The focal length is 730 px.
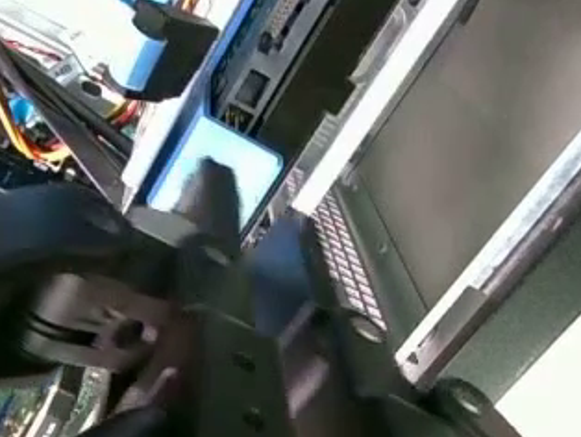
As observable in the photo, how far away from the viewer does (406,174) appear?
0.939 ft

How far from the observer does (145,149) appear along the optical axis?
0.580 feet

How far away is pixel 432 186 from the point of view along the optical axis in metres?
0.263

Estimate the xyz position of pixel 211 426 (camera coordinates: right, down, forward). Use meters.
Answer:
(-0.008, 0.022, 0.076)

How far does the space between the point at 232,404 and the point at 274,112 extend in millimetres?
98

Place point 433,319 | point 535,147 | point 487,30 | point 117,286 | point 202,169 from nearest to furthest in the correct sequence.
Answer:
point 117,286 → point 202,169 → point 433,319 → point 535,147 → point 487,30

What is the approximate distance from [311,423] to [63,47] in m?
0.233

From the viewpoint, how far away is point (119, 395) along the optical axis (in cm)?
10.7

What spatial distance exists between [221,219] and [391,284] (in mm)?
130

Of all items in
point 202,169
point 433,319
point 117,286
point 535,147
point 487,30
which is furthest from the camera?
point 487,30

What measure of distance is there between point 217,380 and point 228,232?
0.170ft

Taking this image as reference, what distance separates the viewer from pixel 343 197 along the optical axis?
32.6cm

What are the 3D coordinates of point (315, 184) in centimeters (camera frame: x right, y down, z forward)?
(0.5, -0.8, 17.7)

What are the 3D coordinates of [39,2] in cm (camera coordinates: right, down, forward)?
(-10.3, -8.9, 29.6)

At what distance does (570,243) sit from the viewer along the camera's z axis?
0.168 metres

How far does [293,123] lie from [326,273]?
0.142 ft

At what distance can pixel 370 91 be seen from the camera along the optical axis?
6.65 inches

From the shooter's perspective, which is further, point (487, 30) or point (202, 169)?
point (487, 30)

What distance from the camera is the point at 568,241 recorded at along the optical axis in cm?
16.8

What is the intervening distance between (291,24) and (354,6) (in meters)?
0.014

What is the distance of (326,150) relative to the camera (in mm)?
174

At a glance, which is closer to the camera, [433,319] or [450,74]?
[433,319]

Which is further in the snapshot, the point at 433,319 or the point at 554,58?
the point at 554,58
